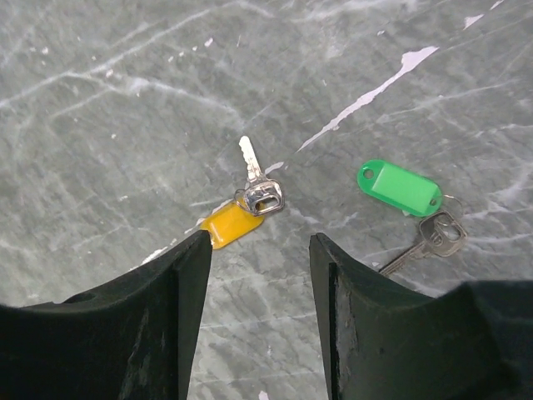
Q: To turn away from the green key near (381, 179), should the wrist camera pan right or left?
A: left
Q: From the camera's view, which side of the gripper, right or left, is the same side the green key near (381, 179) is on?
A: right
